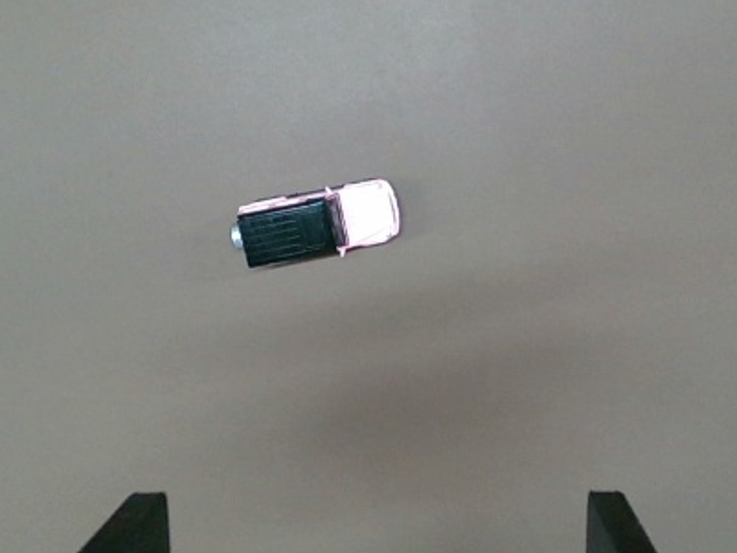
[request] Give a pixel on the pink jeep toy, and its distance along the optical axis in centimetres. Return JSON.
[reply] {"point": [320, 225], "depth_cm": 56.0}
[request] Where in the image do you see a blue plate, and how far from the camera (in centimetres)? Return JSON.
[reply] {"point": null, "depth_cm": null}
